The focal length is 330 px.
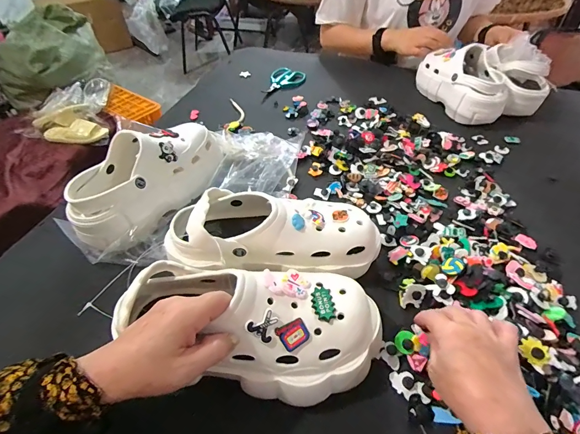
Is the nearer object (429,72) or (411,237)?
(411,237)

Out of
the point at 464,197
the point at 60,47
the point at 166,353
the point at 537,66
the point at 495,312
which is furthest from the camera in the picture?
the point at 60,47

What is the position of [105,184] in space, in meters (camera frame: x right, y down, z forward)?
(-0.273, -0.049, 0.490)

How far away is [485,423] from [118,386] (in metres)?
0.275

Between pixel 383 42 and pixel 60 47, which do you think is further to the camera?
pixel 60 47

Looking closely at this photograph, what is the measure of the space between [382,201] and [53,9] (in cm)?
184.7

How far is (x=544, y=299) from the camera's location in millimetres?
393

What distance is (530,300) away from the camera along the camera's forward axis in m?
0.396

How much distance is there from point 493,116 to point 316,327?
61.5 cm

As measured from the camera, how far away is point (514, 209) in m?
0.534

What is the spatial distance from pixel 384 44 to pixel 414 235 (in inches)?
24.04

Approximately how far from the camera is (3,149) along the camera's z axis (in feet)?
4.753

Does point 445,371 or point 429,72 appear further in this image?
point 429,72

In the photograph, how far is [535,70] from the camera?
691 mm

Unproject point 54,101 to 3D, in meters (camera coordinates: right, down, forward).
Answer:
(-1.068, -0.523, 1.500)

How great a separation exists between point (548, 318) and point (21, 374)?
0.531 metres

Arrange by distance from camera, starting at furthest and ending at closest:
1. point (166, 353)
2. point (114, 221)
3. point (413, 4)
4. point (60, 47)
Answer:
1. point (60, 47)
2. point (413, 4)
3. point (114, 221)
4. point (166, 353)

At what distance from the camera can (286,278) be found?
34.0 cm

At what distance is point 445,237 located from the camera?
0.474m

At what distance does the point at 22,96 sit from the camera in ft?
5.291

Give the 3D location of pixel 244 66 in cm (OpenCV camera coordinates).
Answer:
(-12.2, -40.3, 88.7)

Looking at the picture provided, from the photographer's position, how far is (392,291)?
437 millimetres

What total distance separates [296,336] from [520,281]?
1.001ft
